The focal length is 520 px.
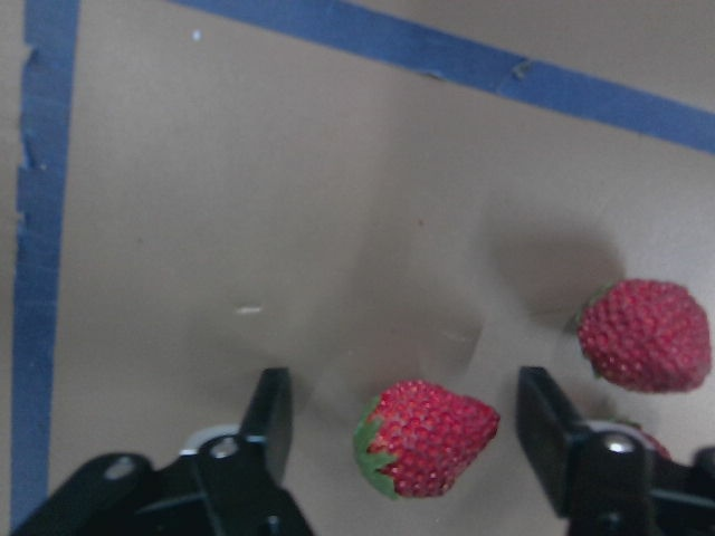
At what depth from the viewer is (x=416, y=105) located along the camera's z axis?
0.404 ft

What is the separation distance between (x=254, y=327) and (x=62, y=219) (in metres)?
0.05

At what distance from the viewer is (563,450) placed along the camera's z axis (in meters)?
0.11

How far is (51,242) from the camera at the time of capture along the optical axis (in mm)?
124

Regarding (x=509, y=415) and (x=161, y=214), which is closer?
(x=161, y=214)

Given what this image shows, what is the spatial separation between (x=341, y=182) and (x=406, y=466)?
74 mm

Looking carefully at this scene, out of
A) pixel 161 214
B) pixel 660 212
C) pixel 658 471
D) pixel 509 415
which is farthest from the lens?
pixel 509 415

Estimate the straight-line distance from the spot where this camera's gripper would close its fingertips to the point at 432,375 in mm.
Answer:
10

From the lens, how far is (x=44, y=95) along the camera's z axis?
11.0 centimetres

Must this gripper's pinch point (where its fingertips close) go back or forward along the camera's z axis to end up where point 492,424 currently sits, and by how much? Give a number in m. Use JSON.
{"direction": "back", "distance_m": 0.020}

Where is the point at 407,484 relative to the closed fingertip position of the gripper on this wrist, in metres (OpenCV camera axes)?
(-0.001, 0.018, -0.023)

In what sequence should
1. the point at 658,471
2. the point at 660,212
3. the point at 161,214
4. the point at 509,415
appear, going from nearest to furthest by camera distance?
the point at 658,471
the point at 161,214
the point at 660,212
the point at 509,415

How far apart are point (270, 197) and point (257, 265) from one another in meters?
0.02

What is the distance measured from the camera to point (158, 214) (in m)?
0.12

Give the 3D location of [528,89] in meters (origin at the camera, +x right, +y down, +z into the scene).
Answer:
(0.039, -0.043, 0.126)

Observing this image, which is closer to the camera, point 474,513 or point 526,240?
point 526,240

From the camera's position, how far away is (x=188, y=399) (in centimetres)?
14.8

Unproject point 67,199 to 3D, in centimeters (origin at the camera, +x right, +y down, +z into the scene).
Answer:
(-6.9, -1.5, 12.0)

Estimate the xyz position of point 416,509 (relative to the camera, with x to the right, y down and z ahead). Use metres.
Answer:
(0.017, 0.085, 0.182)

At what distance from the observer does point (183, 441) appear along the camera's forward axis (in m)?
0.15

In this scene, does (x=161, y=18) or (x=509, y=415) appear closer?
(x=161, y=18)

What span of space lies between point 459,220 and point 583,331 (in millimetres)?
46

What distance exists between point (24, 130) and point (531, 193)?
12.0cm

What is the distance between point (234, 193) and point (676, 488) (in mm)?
112

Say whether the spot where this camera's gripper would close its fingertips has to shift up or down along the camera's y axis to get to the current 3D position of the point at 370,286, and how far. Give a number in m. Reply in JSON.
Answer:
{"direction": "up", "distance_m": 0.033}

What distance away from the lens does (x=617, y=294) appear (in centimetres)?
13.8

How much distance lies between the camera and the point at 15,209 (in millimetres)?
119
